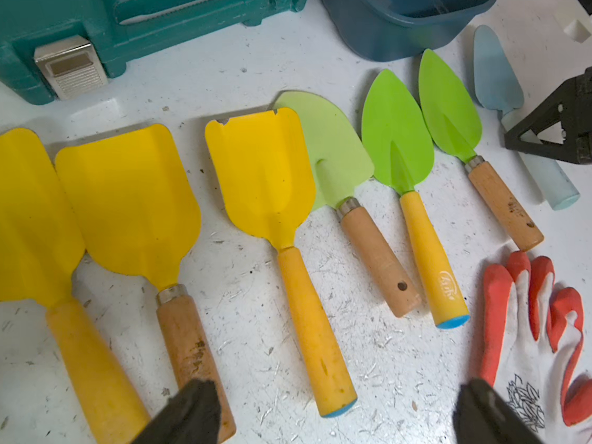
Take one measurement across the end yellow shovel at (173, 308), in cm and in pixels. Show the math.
True size ≈ 18.6 cm
Opposite edges: (108, 138), (223, 440)
Size in the image = √((223 − 108)² + (440 − 138)²) = 323 px
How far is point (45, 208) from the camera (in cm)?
21.5
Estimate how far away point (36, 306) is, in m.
0.209
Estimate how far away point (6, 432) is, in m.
0.187
